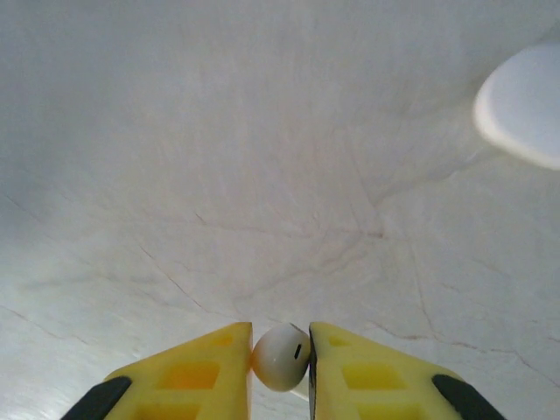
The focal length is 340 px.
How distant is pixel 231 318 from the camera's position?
195mm

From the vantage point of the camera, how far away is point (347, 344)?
0.076 meters

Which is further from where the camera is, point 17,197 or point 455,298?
point 17,197

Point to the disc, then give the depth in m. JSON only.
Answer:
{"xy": [525, 106], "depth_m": 0.134}

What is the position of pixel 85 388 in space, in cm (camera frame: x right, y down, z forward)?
(-12.3, 11.4, 22.0)

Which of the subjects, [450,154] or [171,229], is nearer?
[450,154]

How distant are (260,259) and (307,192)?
0.147 ft

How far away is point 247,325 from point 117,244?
0.151m

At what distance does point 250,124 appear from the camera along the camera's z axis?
0.608ft

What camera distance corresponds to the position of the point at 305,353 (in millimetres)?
84

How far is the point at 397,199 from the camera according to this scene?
17.1cm

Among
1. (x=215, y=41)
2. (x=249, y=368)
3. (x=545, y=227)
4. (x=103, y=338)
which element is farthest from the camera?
(x=103, y=338)

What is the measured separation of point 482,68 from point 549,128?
4.4 centimetres

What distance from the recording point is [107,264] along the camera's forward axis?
211mm

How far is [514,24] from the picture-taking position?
155mm

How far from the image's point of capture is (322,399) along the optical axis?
65 millimetres

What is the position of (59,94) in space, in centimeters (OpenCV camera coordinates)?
(-13.4, -7.3, 21.1)

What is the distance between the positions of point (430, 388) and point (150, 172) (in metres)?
0.181
